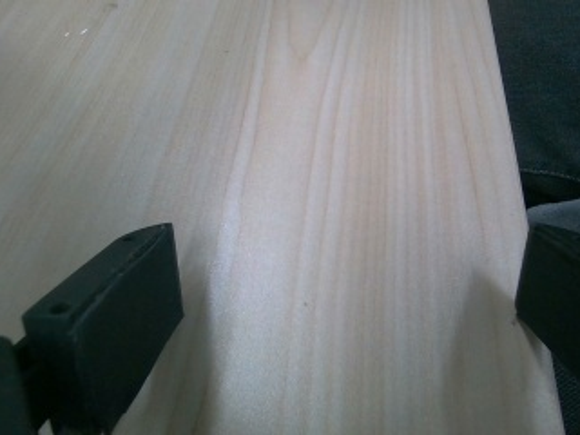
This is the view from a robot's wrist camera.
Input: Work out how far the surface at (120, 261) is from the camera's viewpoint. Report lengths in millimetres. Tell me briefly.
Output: Approximately 72 mm.
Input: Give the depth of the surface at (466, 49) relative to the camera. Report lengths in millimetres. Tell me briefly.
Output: Depth: 144 mm.
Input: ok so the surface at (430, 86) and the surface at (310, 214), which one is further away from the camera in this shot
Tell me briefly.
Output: It would be the surface at (430, 86).
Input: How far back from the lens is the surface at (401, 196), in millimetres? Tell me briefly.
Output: It's about 115 mm away.
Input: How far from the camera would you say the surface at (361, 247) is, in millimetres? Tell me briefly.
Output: Depth: 108 mm.
